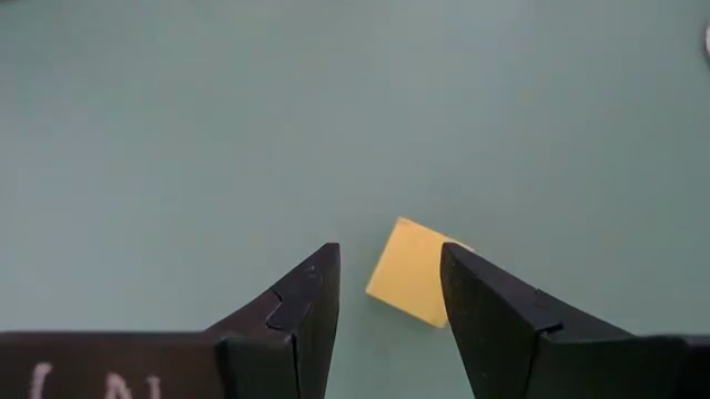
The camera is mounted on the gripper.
[request] For this image, determine the depth of the spot at pixel (448, 178). In centimeters, please. Leave out the unit.
[reply] 14.7
[request] From the camera's point of view, is the spot at pixel (241, 192) or the small yellow cube near (413, 272) farther away?
[reply] spot at pixel (241, 192)
[request] The spot at pixel (113, 283) and the spot at pixel (176, 55): which one is nearer to the camera?
[reply] spot at pixel (113, 283)
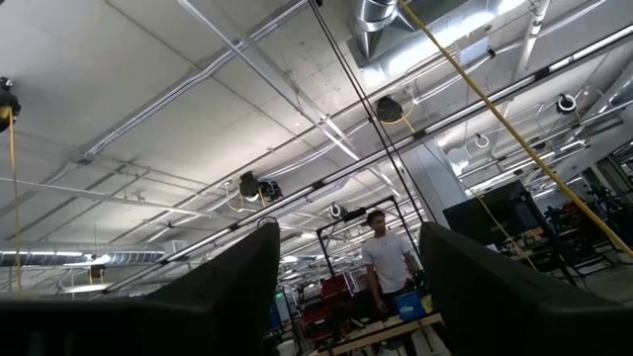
[request] For this image, determine the depth of the spot at pixel (290, 164). In centimeters, please. Leave out the unit.
[reply] 396.9
[request] From the camera's point of view, is the spot at pixel (250, 64) or the spot at pixel (154, 177) farther away?
[reply] spot at pixel (154, 177)
[request] The spot at pixel (129, 37) and the spot at pixel (518, 69): which one is nearer to the camera?
[reply] spot at pixel (129, 37)
